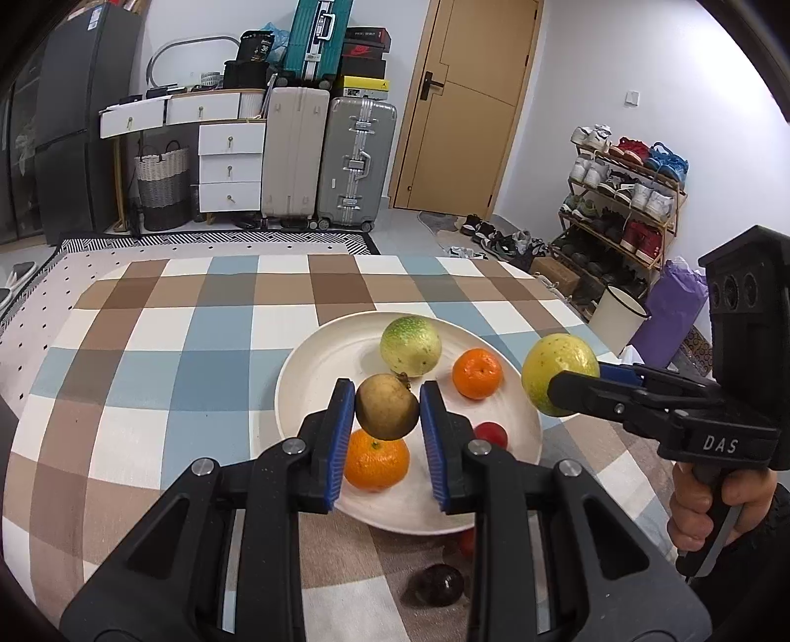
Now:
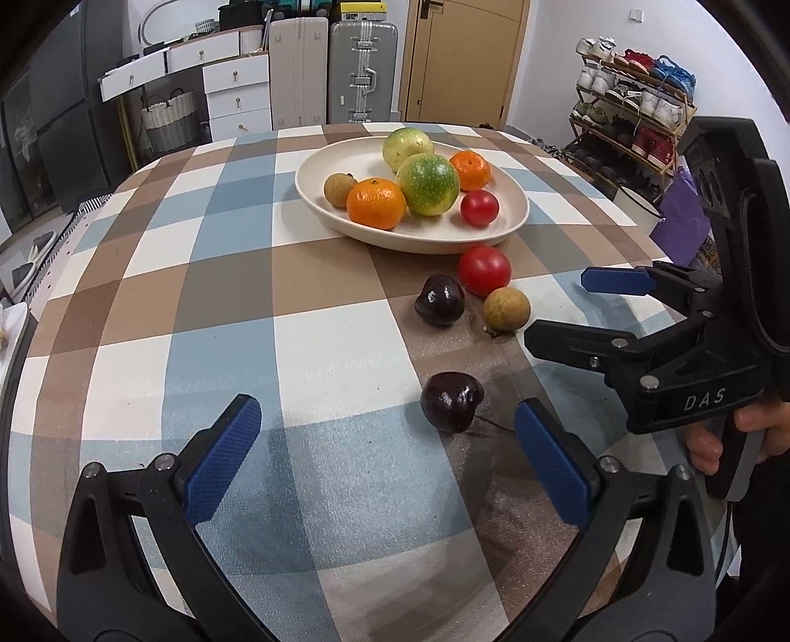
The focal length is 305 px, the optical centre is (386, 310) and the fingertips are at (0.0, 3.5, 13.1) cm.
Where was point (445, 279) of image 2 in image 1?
[446, 570]
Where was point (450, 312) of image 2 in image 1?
[449, 600]
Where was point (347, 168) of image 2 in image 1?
[337, 359]
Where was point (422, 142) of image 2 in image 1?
[430, 346]
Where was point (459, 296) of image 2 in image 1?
[459, 581]
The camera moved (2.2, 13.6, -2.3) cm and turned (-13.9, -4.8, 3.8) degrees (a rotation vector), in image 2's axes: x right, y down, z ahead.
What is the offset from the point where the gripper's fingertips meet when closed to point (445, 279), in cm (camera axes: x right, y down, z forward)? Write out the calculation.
Same point in image 1: (446, 570)
Lens distortion: too large to triangulate
Depth by eye ≈ 18.1 cm
Right of the camera = (x - centre x) · depth / focal length = (445 - 386) · 18.1 / 305 = 3.5 cm
Down from the camera = (y - centre y) · depth / focal length = (279 - 310) · 18.1 / 305 = -1.8 cm
Offset = (right, down, depth) - fingertips = (3.5, -1.8, 18.1) - (0.0, 3.5, 13.1) = (3.5, -5.3, 5.0) cm
Would closing now pinch that exact spot? no
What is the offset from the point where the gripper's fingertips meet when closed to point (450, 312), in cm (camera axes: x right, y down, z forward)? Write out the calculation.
Same point in image 1: (449, 600)
Lens distortion: too large to triangulate
Depth by eye ≈ 17.6 cm
Right of the camera = (x - centre x) · depth / focal length = (450 - 386) · 17.6 / 305 = 3.7 cm
Down from the camera = (y - centre y) · depth / focal length = (312 - 310) · 17.6 / 305 = 0.1 cm
Offset = (right, down, depth) - fingertips = (3.7, 0.1, 17.6) - (0.0, 3.5, 13.1) = (3.7, -3.4, 4.5) cm
Would closing now pinch that exact spot? no
